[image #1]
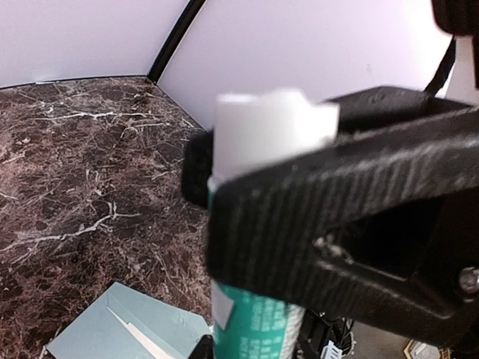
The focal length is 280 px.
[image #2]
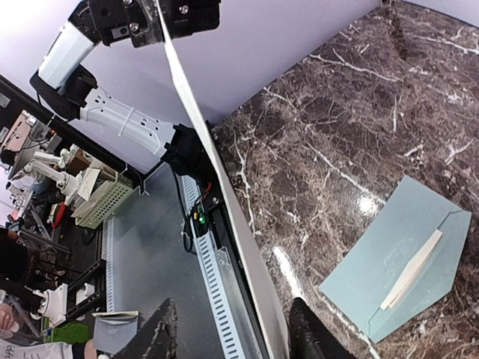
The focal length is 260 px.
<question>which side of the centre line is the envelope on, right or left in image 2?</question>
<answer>right</answer>
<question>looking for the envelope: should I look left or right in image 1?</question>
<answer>left</answer>
